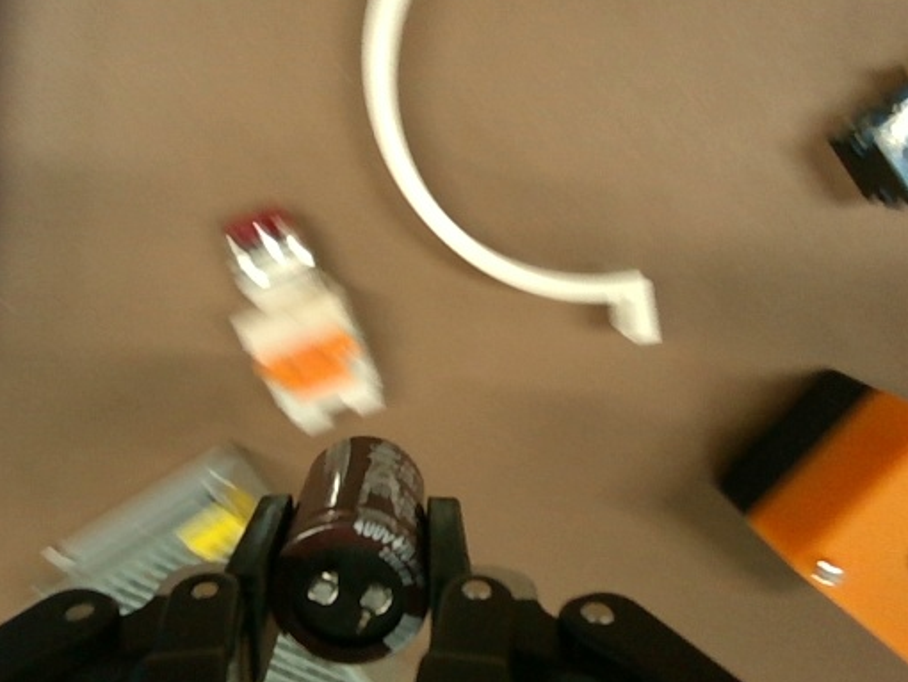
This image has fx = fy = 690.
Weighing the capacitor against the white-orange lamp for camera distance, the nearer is the capacitor.
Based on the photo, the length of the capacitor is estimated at 1.9 inches.
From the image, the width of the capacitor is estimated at 1.1 inches.
